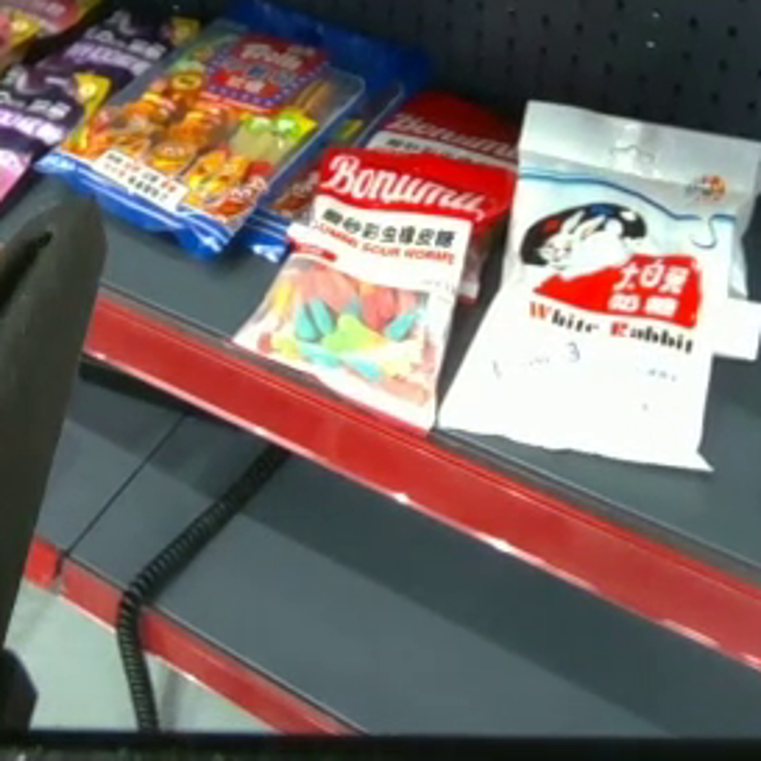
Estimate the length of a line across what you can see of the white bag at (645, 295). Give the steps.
Real size ≈ 12.1 cm
Opposite edges: (505, 262), (725, 314)
Size in pixels = √((725 - 505)² + (314 - 262)²) = 226 px
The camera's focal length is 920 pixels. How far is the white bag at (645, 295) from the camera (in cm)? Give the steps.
Distance = focal length · real size / size in pixels = 920 · 12.1 / 226 = 49.3 cm
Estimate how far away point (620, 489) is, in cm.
46.4
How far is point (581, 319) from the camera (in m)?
0.497
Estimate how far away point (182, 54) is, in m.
0.690
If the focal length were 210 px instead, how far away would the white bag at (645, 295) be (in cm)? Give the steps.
Distance = focal length · real size / size in pixels = 210 · 12.1 / 226 = 11.2 cm
